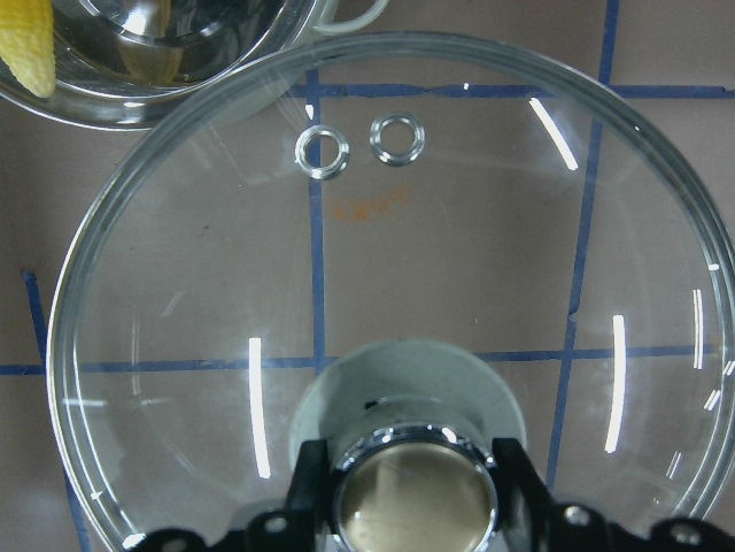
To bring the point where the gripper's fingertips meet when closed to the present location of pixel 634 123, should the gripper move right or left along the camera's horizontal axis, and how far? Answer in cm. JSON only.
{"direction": "right", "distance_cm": 7.9}

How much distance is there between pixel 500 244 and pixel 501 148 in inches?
3.26

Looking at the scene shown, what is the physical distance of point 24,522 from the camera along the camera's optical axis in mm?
531

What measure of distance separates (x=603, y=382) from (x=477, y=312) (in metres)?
0.147

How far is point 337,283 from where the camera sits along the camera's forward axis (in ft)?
1.551

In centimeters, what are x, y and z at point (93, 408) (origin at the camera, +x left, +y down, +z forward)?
(10.3, 5.0, 19.4)

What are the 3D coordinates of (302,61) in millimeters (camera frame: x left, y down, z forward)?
(23, -69, 173)

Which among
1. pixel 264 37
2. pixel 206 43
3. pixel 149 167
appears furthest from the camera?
pixel 206 43

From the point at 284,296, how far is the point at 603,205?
11.19 inches

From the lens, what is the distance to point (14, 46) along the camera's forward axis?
28.5 centimetres

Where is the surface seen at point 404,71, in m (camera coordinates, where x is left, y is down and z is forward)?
(-0.024, -0.160, 0.423)

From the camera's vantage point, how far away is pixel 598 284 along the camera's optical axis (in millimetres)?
488

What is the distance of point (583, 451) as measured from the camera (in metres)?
0.511

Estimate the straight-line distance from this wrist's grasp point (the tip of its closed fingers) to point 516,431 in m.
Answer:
0.034

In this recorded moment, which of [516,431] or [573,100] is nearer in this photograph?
[516,431]

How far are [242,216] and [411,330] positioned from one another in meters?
0.185

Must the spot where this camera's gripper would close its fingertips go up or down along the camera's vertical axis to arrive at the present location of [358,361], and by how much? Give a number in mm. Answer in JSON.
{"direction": "up", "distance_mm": 34}

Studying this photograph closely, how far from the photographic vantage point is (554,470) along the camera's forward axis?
535 millimetres

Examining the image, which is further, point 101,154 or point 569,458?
point 569,458

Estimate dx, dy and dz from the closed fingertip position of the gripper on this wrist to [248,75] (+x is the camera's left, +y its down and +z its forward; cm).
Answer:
(5.2, -12.4, 1.3)

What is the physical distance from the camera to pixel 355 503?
13.0cm

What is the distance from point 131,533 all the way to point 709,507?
0.218 meters

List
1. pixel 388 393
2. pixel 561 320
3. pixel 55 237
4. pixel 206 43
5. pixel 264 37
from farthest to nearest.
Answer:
pixel 561 320, pixel 55 237, pixel 206 43, pixel 264 37, pixel 388 393

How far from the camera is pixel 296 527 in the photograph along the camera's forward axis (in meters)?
0.110

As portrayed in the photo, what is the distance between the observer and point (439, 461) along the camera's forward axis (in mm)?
129

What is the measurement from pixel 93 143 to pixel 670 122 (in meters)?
0.475

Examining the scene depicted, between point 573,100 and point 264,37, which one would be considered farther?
point 264,37
